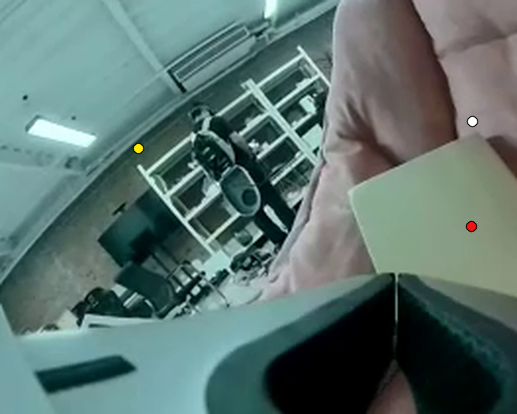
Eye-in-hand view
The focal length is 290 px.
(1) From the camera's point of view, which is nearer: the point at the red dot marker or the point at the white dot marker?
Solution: point at the red dot marker
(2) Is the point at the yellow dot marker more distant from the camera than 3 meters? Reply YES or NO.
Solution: YES
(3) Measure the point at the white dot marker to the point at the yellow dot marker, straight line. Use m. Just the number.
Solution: 5.40
